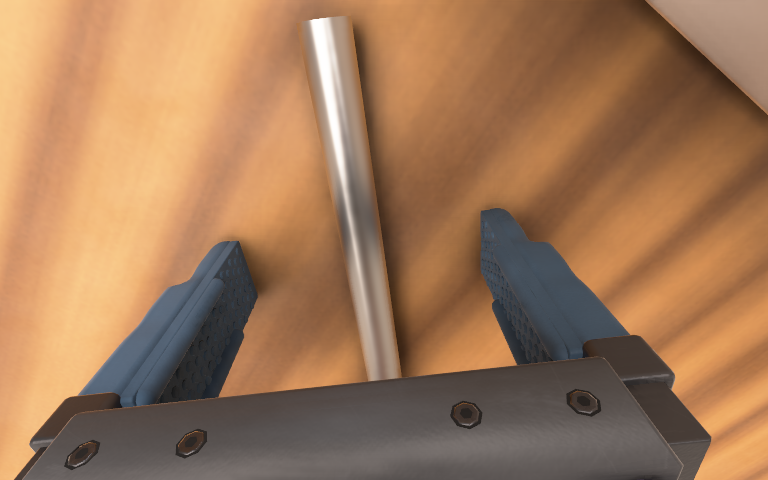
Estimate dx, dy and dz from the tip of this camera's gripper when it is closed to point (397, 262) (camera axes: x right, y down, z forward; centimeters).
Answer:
(1.4, 0.3, 0.2)

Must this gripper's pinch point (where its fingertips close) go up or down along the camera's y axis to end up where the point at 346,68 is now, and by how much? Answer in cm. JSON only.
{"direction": "up", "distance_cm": 5.6}

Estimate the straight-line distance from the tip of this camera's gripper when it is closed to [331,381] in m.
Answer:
0.07

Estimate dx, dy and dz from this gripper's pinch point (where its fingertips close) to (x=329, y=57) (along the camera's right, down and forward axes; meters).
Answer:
(-0.007, -0.057, -0.048)

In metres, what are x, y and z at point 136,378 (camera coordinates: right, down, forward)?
(-0.058, 0.032, 0.088)

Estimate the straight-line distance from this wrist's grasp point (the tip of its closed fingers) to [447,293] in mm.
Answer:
41

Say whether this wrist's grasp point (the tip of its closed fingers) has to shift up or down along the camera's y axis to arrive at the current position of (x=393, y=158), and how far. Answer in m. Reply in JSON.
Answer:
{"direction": "up", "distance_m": 0.036}

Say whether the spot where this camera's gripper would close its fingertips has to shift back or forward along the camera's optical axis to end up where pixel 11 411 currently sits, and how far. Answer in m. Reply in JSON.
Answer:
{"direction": "forward", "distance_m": 0.039}

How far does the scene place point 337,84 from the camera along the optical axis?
10.9 cm

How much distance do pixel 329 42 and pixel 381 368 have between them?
12.5 cm

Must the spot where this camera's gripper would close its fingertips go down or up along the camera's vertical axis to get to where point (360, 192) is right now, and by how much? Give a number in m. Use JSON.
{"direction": "up", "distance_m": 0.022}

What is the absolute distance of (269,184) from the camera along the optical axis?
5.45 inches

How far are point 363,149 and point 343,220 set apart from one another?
1.00 inches

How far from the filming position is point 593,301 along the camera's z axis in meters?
0.09

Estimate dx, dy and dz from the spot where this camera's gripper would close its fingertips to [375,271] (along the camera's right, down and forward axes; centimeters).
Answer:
(0.5, 0.5, -1.3)

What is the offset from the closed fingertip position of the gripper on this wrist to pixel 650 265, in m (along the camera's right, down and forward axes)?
(0.121, 0.005, 0.006)

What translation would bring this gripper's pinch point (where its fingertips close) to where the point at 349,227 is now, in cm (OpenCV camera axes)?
(-0.4, -1.1, -2.3)

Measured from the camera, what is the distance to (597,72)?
0.12 m

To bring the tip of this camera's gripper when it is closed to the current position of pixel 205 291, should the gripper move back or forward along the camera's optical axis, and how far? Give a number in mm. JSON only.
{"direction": "back", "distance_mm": 35}
